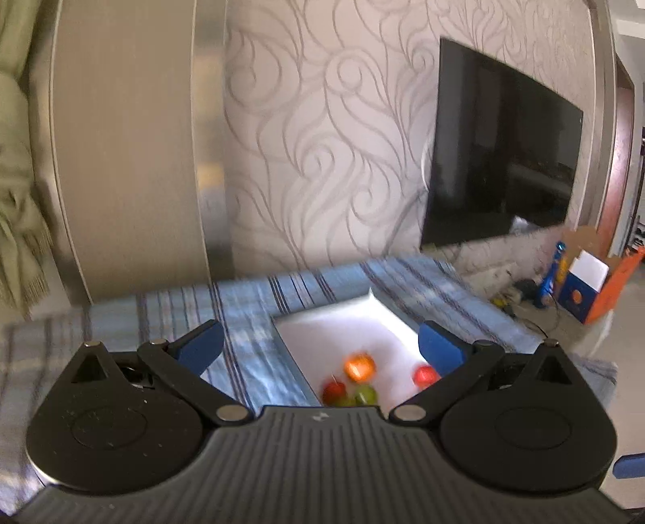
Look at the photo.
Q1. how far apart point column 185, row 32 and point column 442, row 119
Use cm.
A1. 55cm

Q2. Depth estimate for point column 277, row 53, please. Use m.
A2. 0.50m

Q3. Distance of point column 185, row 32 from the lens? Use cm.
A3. 38cm

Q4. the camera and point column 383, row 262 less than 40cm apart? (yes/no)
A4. No

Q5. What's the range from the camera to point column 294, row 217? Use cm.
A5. 66cm

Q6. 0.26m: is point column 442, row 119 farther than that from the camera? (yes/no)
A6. Yes

